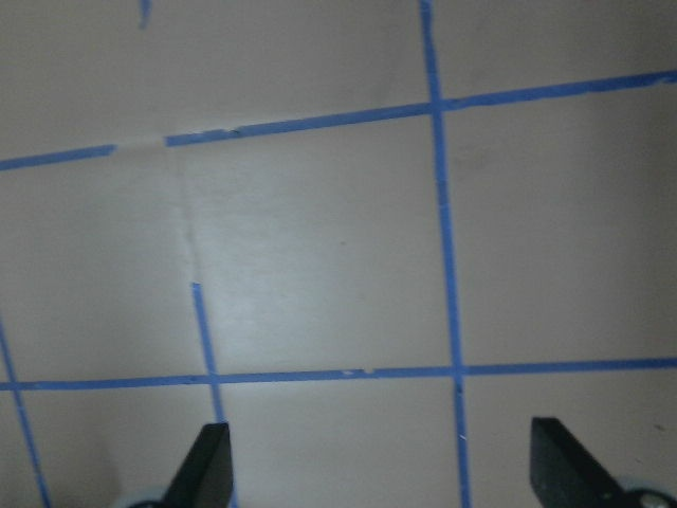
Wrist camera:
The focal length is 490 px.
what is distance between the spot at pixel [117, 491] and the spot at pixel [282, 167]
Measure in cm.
43.1 centimeters
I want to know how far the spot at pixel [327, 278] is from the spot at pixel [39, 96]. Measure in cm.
34.2 centimeters
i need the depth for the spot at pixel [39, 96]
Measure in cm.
49.1 centimeters
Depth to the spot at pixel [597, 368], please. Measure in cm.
43.8 centimeters
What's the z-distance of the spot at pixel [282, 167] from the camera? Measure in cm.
45.7 centimeters
